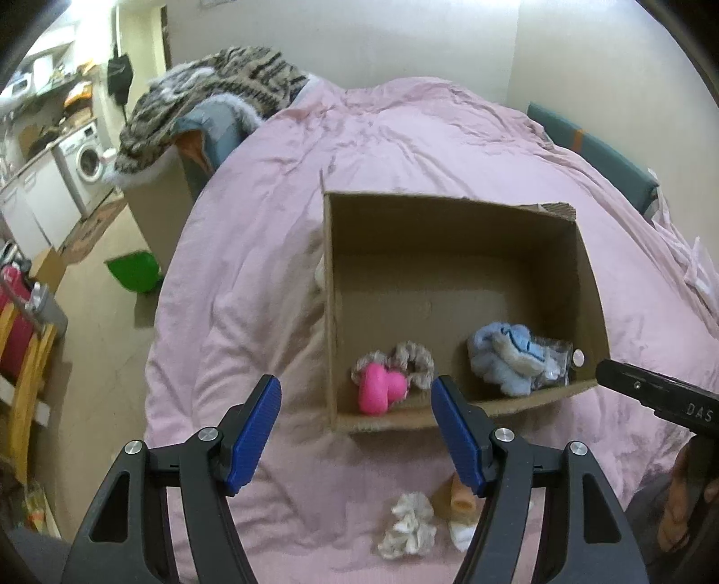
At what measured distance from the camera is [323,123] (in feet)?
2.603

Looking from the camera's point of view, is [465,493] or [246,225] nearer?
[465,493]

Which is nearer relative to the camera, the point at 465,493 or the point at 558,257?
the point at 465,493

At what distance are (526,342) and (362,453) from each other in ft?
0.594

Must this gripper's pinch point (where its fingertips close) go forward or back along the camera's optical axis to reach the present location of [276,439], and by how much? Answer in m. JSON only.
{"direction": "forward", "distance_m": 0.092}

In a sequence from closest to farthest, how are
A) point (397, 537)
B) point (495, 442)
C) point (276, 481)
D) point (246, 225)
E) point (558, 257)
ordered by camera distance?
1. point (495, 442)
2. point (397, 537)
3. point (276, 481)
4. point (558, 257)
5. point (246, 225)

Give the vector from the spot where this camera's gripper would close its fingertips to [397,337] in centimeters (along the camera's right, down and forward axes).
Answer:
(4.3, -0.1, 15.5)

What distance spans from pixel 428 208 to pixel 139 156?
769mm

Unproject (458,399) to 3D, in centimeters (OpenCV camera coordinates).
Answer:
(3.8, 3.5, 9.3)

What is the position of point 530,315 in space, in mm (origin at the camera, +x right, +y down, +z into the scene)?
(221, 13, 302)

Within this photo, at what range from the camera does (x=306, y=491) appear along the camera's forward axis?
0.628 ft

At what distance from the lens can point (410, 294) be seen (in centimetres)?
30.2

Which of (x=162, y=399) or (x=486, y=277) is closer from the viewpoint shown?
(x=162, y=399)

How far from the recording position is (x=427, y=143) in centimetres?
76.4

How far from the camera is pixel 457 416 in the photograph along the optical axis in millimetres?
84

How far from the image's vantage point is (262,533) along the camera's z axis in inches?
6.75

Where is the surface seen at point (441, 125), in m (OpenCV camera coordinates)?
(0.357, -0.756, 0.944)

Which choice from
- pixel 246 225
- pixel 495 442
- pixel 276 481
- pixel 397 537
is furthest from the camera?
pixel 246 225

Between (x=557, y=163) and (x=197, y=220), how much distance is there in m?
1.214

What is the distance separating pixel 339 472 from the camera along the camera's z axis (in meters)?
0.207

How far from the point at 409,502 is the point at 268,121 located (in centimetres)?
79.1

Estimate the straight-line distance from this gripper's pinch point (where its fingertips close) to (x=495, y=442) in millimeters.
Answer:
76

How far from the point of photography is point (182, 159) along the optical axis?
0.395 meters

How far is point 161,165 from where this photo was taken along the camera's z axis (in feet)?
1.635

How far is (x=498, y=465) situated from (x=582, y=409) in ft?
0.963

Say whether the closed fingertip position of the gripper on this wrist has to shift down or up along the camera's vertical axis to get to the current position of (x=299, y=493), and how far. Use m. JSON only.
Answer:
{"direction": "down", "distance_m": 0.122}

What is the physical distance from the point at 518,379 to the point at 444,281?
5.53 inches
